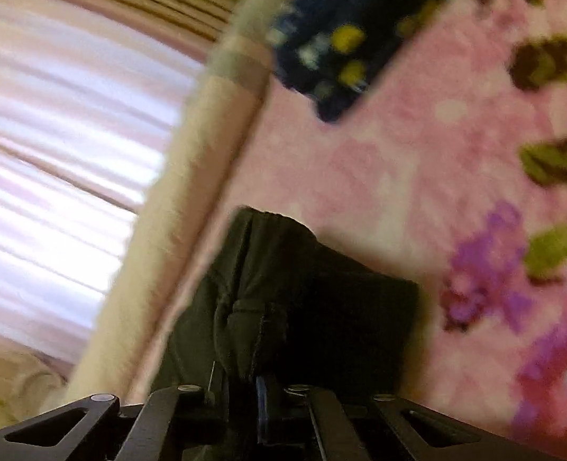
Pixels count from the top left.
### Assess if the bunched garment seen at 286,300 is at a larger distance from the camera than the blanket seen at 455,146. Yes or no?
No.

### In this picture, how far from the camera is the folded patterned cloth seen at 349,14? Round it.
0.31 m.

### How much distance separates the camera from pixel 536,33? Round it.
0.17 m.

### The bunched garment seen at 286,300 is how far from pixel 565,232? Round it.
0.12 m.

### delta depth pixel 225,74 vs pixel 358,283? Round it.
0.56 m.

